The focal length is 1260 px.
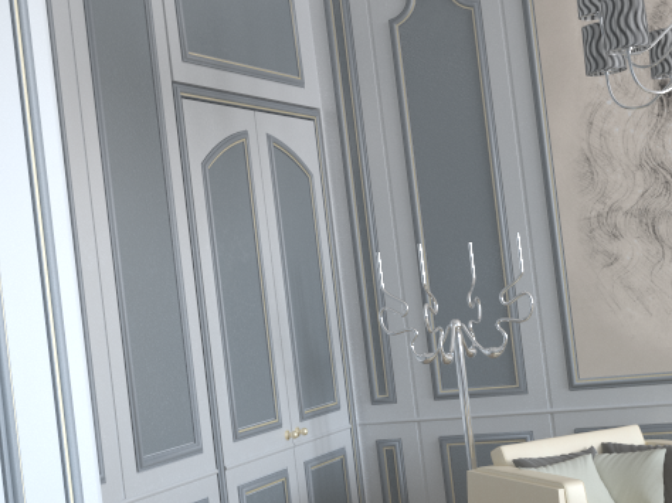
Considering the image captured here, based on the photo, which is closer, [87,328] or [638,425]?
[87,328]

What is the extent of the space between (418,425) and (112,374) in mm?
1882

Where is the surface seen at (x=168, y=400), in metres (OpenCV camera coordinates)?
(-0.57, 0.50, 4.23)

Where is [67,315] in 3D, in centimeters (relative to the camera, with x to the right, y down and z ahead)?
(-46, 11, 213)

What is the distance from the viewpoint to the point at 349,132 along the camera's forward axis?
18.3ft

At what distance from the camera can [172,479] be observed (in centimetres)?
419

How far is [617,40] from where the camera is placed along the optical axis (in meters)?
3.36

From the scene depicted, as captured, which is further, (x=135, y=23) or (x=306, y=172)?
(x=306, y=172)

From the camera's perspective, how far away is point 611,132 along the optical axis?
201 inches

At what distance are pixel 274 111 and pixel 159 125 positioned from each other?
91 centimetres

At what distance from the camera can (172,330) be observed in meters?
4.31

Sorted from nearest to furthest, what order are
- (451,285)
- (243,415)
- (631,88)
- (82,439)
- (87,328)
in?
1. (82,439)
2. (87,328)
3. (243,415)
4. (631,88)
5. (451,285)

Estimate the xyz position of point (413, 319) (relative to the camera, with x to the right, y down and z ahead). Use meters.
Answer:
(0.33, 0.30, 5.46)

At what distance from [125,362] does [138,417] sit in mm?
184

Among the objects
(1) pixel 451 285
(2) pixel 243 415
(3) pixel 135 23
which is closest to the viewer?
(3) pixel 135 23

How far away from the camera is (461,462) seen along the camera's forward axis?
5379 mm

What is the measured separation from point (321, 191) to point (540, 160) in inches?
38.0

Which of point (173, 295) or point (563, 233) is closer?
point (173, 295)

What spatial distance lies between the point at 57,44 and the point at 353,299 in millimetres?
2103

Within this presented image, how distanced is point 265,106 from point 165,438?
157 centimetres

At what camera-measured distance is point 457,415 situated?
17.6 ft

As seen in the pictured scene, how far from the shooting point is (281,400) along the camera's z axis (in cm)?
496

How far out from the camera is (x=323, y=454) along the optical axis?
5256mm
